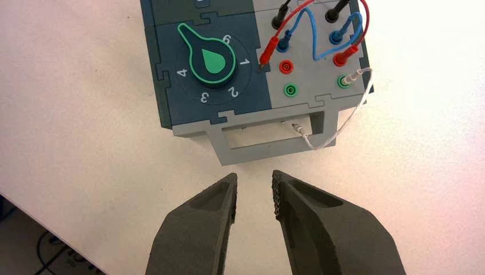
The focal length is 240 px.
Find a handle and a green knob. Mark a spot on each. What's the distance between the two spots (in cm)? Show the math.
Handle: at (269, 145), depth: about 23.6 cm
Green knob: at (213, 59), depth: about 21.5 cm
Gap across the image: about 9.3 cm
Depth gap = 23.6 - 21.5 = 2.1 cm
Straight-line distance = sqrt(gap across the image^2 + depth gap^2) = sqrt(9.3^2 + 2.1^2) = 9.5 cm
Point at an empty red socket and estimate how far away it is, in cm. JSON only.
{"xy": [286, 67], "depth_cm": 23.9}
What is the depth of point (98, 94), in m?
0.31
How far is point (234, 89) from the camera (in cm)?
23.6
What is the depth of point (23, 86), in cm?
30.5
